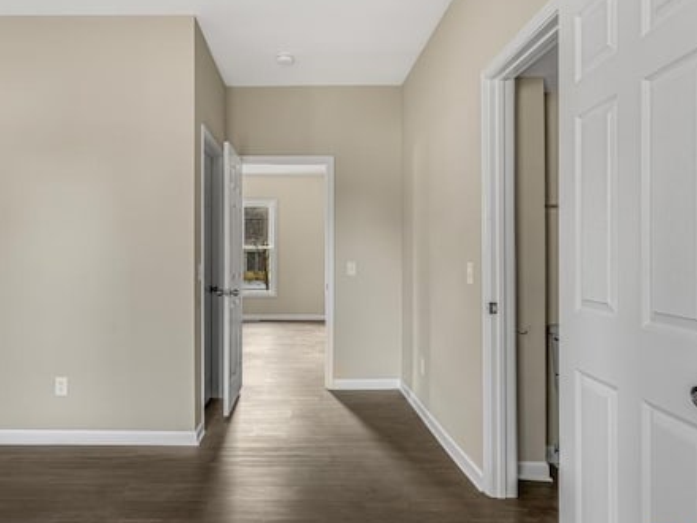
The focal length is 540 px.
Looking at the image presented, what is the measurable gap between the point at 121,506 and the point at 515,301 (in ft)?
7.35

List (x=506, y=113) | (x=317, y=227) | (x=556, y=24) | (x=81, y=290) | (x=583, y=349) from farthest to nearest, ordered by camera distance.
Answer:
(x=317, y=227) > (x=81, y=290) > (x=506, y=113) > (x=556, y=24) > (x=583, y=349)

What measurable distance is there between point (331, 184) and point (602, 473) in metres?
3.58

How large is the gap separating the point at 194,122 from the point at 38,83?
3.39 feet

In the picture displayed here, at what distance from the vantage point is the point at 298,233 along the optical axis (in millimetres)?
10351

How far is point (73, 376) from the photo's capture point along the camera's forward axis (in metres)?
3.30

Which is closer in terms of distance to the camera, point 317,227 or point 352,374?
point 352,374

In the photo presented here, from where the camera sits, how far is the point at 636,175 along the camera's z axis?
1456 mm

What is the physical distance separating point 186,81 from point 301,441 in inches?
95.8

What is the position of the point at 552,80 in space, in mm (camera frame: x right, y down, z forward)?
(1078, -973, 3049)

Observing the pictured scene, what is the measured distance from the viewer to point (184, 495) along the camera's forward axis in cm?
263

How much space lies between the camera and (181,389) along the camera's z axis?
11.1 ft

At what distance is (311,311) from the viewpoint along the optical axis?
33.7 ft

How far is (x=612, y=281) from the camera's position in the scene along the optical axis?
5.15ft

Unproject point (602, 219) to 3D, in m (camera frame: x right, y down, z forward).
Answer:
(0.71, -0.12, 1.62)

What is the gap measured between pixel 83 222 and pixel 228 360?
1.44 m

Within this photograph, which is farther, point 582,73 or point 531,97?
point 531,97

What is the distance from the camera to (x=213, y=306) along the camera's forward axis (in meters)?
4.42

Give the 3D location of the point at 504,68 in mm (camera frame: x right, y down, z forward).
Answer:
(712, -893, 2612)

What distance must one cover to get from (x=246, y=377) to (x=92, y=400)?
6.92 ft

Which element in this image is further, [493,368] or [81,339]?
[81,339]

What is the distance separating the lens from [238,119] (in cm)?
479

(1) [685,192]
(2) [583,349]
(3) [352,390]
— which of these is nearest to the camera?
(1) [685,192]
